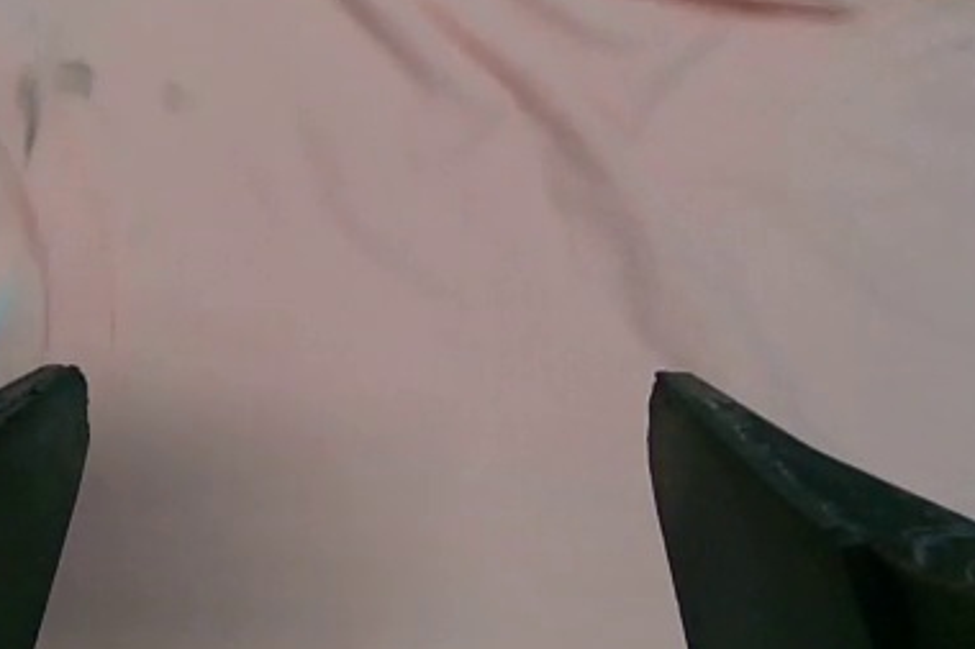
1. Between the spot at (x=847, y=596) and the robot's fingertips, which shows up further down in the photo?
The spot at (x=847, y=596).
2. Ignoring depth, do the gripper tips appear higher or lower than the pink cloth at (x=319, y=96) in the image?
Lower.
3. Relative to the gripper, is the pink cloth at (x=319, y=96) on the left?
Yes.
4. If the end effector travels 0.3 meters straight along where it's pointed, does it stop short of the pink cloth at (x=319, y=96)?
No.
